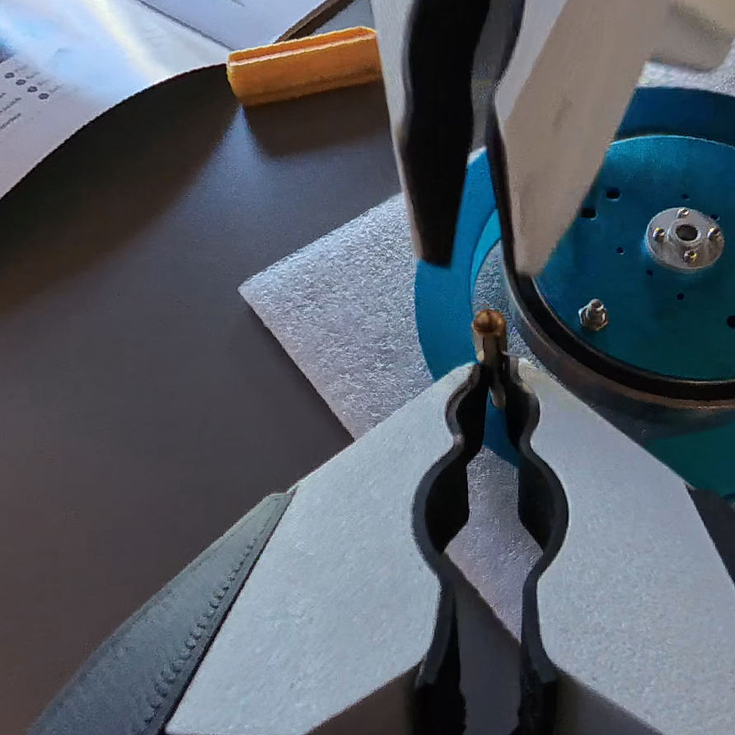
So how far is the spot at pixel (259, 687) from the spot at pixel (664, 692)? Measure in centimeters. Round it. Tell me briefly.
approx 4 cm
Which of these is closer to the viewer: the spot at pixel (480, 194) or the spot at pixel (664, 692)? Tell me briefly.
The spot at pixel (664, 692), by the look of it.
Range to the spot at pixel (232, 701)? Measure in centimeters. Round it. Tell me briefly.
7 cm, roughly.
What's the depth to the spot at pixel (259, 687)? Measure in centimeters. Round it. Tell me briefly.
7 cm.
